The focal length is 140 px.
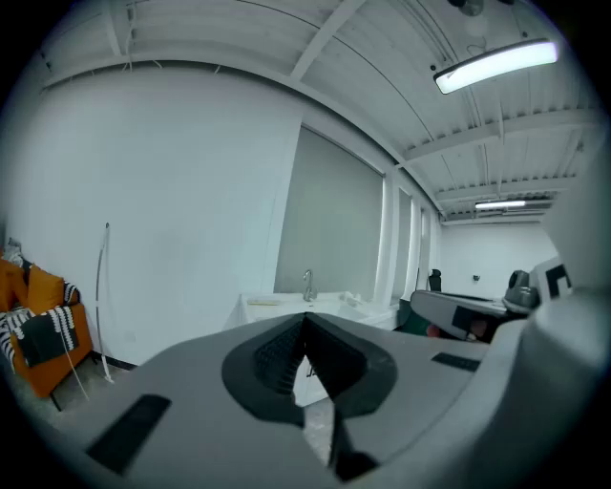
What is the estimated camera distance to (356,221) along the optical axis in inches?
66.22

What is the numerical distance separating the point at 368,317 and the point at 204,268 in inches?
42.70

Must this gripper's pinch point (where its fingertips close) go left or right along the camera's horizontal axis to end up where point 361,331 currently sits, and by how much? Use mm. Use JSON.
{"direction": "right", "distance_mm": 26}

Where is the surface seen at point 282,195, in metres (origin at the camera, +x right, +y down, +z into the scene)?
(-0.174, -0.365, 1.039)

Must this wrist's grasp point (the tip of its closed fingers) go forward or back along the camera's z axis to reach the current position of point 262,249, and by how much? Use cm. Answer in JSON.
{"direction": "forward", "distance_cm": 86.5}

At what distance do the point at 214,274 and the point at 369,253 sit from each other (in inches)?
68.93

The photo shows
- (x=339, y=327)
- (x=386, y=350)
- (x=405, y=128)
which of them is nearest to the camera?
(x=386, y=350)

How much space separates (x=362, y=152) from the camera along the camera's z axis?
1.616 metres

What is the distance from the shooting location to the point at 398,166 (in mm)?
1847

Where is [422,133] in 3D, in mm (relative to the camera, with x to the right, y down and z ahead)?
(1543, -1464, 1300)

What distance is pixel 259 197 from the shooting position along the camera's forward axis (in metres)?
0.959

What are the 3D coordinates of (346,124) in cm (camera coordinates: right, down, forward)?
(47.5, -139.8, 136.9)

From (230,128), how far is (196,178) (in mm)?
464

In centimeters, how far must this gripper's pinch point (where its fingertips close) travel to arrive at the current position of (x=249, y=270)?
91.9

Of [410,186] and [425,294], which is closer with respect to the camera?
[425,294]

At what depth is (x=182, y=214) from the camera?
0.727 metres

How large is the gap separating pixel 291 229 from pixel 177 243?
2.892ft

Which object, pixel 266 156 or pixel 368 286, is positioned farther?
pixel 368 286

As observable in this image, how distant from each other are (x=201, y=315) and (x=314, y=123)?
197.9 centimetres

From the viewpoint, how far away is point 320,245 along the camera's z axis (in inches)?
56.30

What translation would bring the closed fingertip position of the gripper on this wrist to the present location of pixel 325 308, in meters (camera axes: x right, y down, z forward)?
(0.147, 0.461, 0.965)

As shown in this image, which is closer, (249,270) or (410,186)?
(249,270)

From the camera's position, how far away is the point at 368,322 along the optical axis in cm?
80.5

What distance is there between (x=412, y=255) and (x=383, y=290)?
1.190 metres

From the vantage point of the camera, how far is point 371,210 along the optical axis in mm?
1835

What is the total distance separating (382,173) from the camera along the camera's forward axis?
1.964 meters

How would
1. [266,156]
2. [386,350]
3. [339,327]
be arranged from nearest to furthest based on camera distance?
[386,350] → [339,327] → [266,156]
